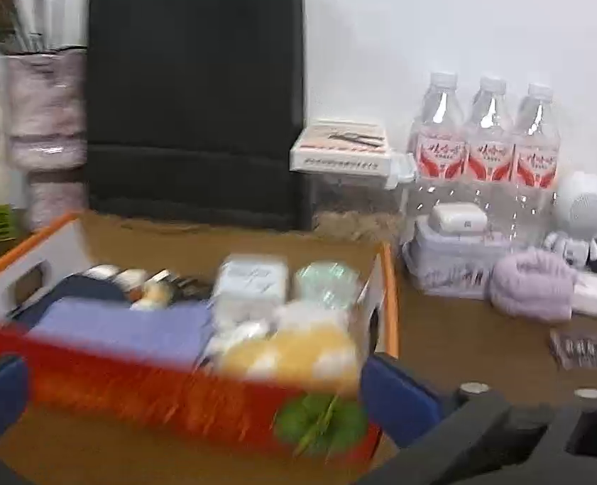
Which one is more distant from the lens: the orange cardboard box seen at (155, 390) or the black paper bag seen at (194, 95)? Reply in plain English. the black paper bag
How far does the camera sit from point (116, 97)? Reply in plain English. It's about 0.557 m away.
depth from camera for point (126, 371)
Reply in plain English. It's about 0.316 m away.
